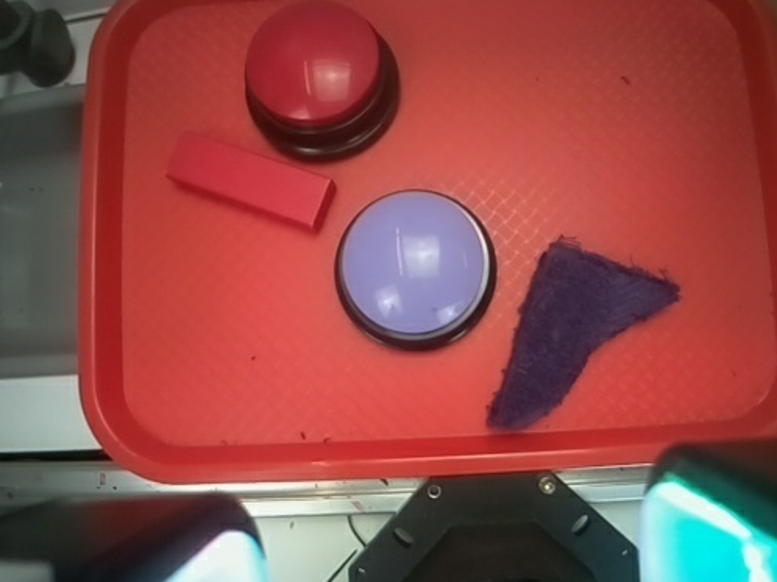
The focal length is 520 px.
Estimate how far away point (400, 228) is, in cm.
25.5
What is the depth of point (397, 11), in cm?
29.3
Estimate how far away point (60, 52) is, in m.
0.282
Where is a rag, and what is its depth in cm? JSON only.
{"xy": [574, 328], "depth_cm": 27.6}
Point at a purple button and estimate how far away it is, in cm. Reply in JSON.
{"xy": [412, 266], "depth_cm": 25.4}
